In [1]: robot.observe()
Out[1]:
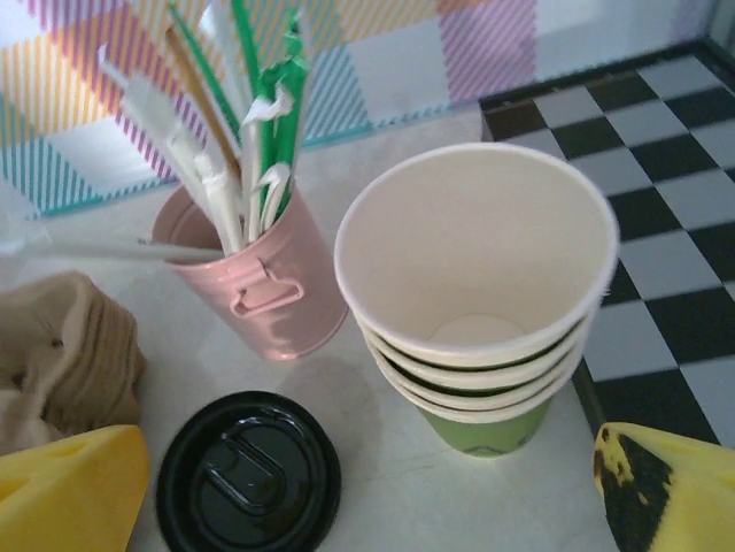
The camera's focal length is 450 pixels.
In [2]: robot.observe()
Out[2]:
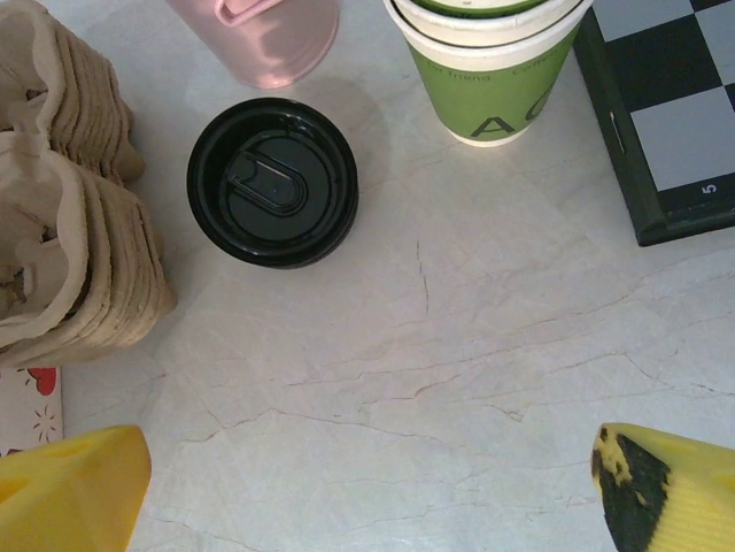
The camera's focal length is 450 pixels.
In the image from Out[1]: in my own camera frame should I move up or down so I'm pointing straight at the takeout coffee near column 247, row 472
Down

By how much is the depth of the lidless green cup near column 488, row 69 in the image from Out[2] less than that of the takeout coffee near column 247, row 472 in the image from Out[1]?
61 millimeters

